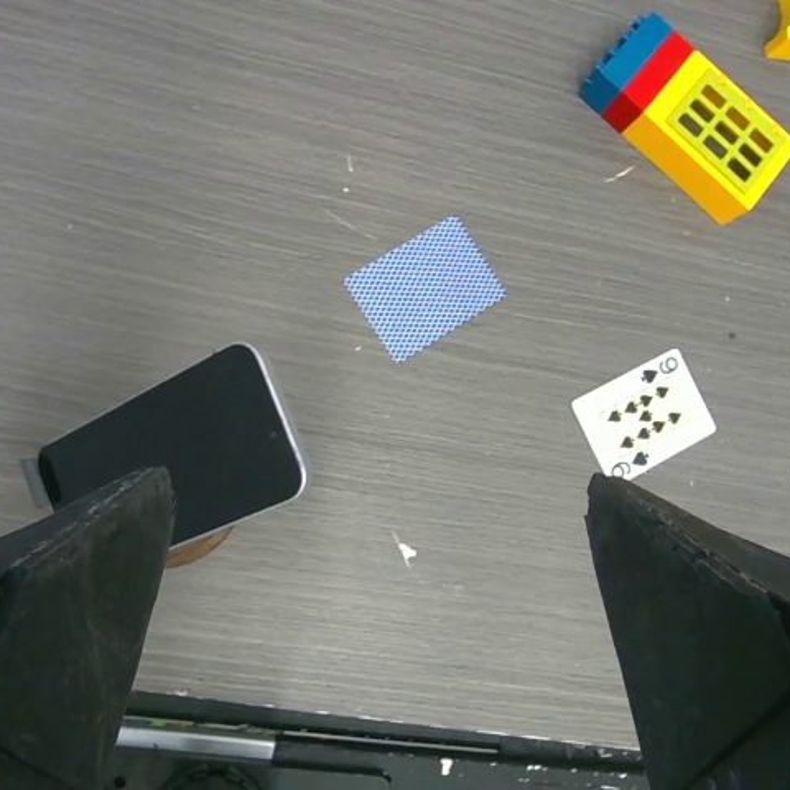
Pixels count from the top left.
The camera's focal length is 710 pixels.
How far away is the phone from the hand's fingertips? A rough figure will do. ~175mm
Is the card at [644, 418] left or right of the gripper, and by how much? A rough figure will do. 172mm right
How far ahead along the tool axis is the card at [644, 418] from the TCP? A rough figure will do. ~208mm
